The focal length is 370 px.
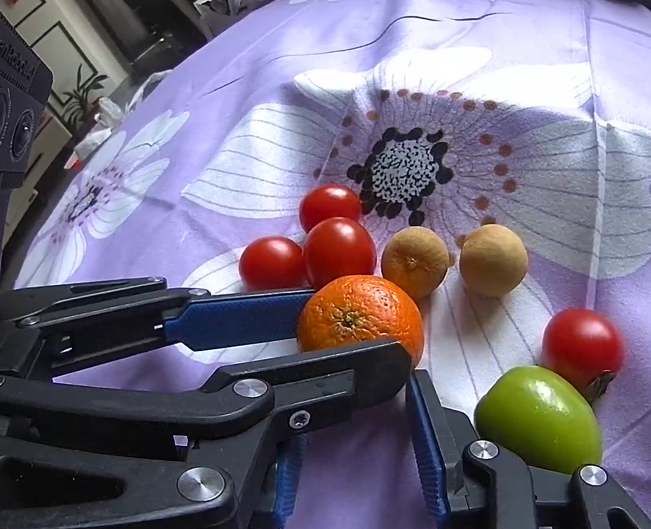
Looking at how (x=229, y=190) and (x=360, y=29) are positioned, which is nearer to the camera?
(x=229, y=190)

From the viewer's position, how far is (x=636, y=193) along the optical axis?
0.345 ft

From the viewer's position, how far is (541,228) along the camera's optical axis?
128 millimetres

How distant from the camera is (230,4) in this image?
1.683 feet

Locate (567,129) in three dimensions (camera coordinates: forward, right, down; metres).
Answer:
(0.126, 0.101, -0.059)

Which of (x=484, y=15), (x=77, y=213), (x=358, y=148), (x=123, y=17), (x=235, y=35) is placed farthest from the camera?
(x=123, y=17)

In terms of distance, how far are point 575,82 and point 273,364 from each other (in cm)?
19.3

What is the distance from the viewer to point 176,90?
37.6 cm

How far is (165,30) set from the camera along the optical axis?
1.064 m

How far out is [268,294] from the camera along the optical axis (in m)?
0.128

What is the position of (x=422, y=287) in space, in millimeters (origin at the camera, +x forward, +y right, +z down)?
(132, 35, 8)

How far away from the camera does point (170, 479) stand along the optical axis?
0.044 m

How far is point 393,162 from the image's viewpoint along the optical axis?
168 millimetres

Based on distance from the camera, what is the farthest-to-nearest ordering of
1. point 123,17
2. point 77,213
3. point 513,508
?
point 123,17 > point 77,213 > point 513,508

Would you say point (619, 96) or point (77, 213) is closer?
point (619, 96)

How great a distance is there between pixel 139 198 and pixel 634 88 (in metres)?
0.347

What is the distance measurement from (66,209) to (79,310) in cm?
31.9

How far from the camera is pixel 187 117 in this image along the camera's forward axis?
310 mm

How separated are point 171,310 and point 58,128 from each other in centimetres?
213.1

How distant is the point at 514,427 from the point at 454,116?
5.31 inches

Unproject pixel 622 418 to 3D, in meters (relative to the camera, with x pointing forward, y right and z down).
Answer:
(0.082, 0.093, 0.048)

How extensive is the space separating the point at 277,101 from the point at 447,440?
0.204 metres

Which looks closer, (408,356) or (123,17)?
(408,356)
